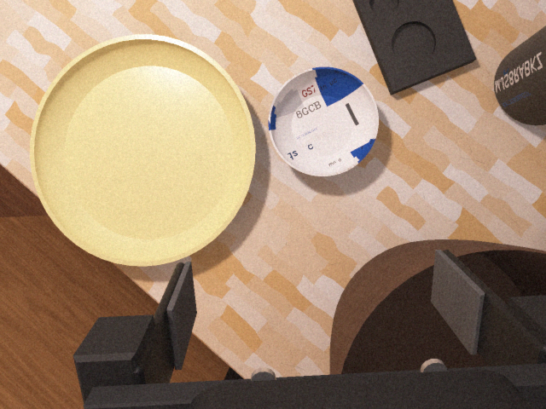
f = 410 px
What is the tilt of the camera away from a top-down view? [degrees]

4 deg

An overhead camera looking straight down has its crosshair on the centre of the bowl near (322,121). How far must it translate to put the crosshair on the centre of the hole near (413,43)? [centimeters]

10 centimeters

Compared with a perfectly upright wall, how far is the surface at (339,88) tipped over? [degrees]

51 deg

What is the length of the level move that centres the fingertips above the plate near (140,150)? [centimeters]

15 centimeters

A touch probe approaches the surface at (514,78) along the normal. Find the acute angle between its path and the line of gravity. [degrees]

90 deg

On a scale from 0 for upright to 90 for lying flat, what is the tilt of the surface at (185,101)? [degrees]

90 deg

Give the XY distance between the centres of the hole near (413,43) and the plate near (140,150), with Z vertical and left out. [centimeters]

24 centimeters

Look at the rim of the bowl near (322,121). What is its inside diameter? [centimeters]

8 centimeters

